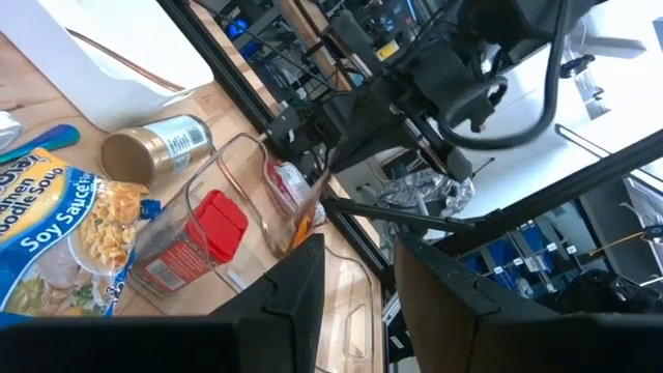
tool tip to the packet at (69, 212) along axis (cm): 10.5
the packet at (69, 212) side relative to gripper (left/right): left
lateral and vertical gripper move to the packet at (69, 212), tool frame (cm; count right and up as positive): [-18.6, -3.5]
